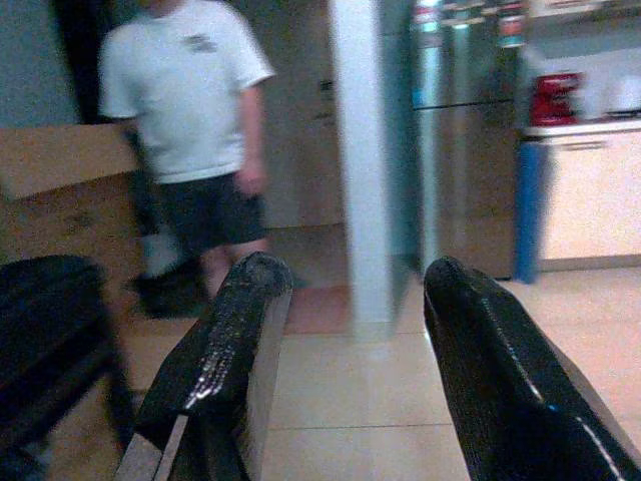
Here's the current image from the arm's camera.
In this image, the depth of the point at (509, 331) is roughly 6.7cm.
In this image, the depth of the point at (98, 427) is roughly 86.8cm.
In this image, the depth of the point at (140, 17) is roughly 111.5cm.
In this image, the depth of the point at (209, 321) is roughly 7.2cm.
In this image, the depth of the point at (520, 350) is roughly 6.4cm.
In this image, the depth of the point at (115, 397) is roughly 90.0cm.
